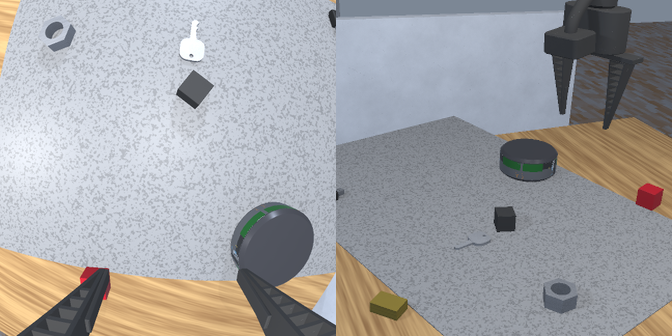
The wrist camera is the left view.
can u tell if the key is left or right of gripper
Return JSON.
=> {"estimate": "right"}
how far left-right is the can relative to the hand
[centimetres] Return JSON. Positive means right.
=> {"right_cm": 9.8}
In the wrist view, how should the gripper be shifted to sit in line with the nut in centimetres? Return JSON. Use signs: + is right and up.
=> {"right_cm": -11.7, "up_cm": 18.8}
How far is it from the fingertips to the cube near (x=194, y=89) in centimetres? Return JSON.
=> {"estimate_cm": 14.9}
